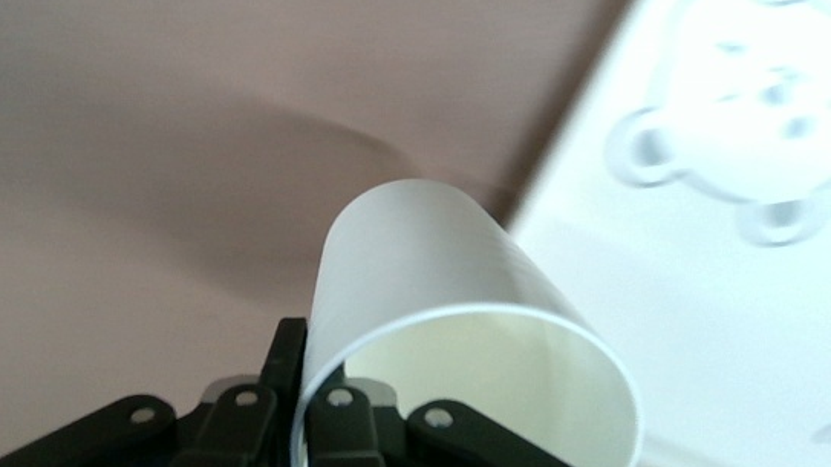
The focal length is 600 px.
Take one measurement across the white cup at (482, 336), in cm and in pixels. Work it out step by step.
Physical span ≈ 5.9 cm
Opposite edges: (308, 346), (591, 331)
Apparent span = √((591 − 308)² + (346 − 331)²) = 283 px
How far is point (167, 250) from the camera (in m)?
0.236
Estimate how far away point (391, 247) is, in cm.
14.2
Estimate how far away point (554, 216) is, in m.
0.226
